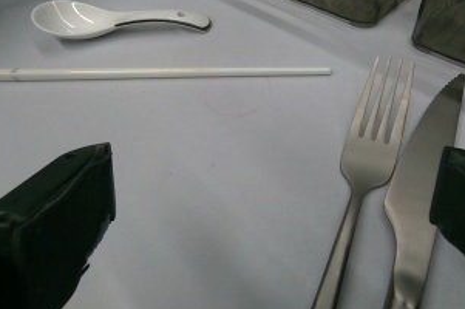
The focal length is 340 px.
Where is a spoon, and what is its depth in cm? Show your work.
Pixel: (74, 20)
Endpoints: (33, 19), (209, 19)
Size in pixels = 209 - 33 = 176 px
Real size ≈ 13.3 cm
Distance from the camera = focal length * real size / size in pixels = 340 * 13.3 / 176 = 25.7 cm
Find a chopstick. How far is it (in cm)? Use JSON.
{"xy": [16, 73], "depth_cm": 24.3}
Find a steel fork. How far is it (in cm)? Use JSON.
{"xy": [371, 150], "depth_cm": 15.5}
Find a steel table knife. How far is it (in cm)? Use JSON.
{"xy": [410, 195], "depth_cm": 13.8}
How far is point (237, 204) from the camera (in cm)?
15.0
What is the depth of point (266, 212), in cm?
14.6
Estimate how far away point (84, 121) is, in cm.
20.1
